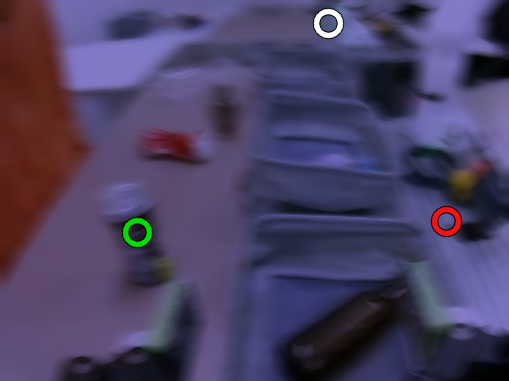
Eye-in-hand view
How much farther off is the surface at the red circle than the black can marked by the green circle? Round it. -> ~13 inches.
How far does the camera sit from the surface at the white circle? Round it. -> ~93 inches.
